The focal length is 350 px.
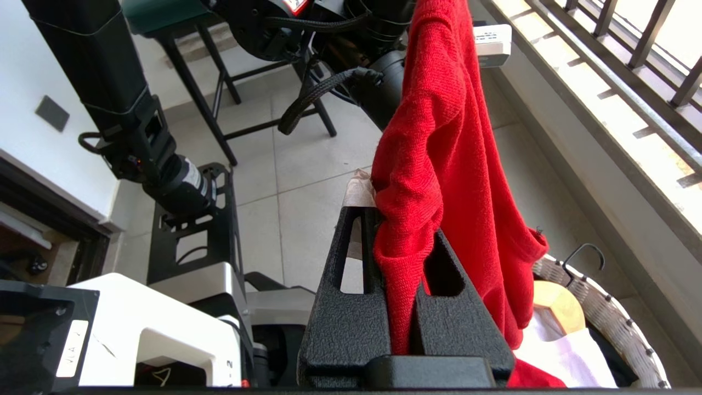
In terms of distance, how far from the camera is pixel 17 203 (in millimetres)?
1164

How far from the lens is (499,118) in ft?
3.911

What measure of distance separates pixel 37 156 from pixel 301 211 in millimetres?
858

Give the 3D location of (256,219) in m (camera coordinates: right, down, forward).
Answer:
(-0.322, 0.076, 1.204)

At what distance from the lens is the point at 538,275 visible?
59.0 cm

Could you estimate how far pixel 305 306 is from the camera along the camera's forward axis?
0.710m

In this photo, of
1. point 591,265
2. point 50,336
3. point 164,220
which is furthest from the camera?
point 591,265

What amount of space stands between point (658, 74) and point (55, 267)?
72.99 inches

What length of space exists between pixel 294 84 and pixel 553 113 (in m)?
1.051

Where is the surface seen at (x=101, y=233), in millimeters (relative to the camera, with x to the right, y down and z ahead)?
(-939, 136, 1322)

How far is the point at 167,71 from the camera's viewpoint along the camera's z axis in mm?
1546

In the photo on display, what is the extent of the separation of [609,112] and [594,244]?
32.4cm

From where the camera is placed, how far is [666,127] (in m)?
0.689

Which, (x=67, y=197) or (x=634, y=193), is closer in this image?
(x=634, y=193)

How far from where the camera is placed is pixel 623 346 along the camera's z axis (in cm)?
48.9

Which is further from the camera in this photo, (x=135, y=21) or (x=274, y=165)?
(x=274, y=165)

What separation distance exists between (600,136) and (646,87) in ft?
0.410

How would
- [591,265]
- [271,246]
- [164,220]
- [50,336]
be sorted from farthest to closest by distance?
[271,246], [591,265], [164,220], [50,336]

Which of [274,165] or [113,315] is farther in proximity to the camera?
[274,165]

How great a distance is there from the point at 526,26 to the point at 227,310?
41.45 inches

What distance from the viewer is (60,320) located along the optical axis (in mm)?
271

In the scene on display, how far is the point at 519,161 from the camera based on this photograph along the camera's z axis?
1.070 m

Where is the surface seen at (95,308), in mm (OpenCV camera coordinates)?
(-210, 91, 288)
